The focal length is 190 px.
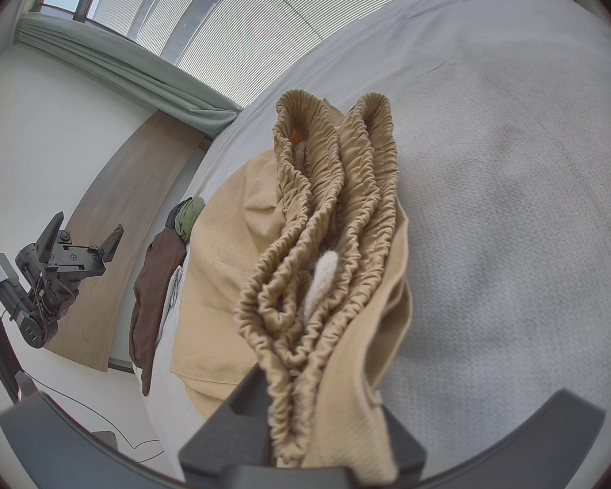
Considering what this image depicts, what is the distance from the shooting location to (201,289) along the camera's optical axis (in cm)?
14.9

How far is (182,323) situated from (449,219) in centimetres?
20.8

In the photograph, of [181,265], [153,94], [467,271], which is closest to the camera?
[467,271]

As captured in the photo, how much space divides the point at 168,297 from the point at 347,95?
465 millimetres

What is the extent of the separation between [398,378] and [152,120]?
153.6cm

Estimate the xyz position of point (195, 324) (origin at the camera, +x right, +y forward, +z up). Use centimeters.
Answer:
(-8.9, 13.4, -6.6)

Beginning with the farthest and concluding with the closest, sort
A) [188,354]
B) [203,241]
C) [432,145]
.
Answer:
1. [203,241]
2. [188,354]
3. [432,145]

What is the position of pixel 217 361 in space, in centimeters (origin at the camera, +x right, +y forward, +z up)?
(-5.8, 10.5, -7.7)

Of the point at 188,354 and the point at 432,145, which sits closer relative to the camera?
the point at 432,145

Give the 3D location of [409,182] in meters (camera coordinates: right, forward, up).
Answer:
(0.058, 0.095, 0.034)

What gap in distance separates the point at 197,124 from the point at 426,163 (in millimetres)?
1373

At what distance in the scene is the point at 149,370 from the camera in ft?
0.959

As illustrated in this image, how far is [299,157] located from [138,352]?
1.832 feet

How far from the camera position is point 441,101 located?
95 millimetres

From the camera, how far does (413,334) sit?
0.068 meters

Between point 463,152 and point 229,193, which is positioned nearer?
point 463,152

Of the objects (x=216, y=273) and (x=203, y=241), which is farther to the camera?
(x=203, y=241)

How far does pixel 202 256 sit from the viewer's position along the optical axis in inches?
5.89

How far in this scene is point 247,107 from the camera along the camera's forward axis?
0.914 m

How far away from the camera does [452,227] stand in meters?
0.072

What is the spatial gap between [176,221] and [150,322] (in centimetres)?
25.9

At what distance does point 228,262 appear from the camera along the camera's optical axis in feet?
0.426

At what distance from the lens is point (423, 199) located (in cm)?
8.7
